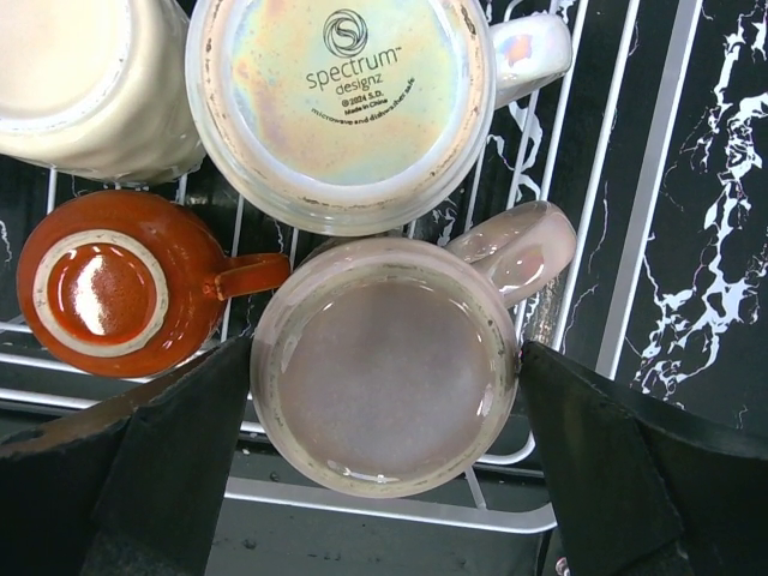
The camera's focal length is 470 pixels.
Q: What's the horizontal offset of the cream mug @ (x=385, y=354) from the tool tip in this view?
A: 0.001 m right.
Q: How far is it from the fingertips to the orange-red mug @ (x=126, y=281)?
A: Around 0.107 m.
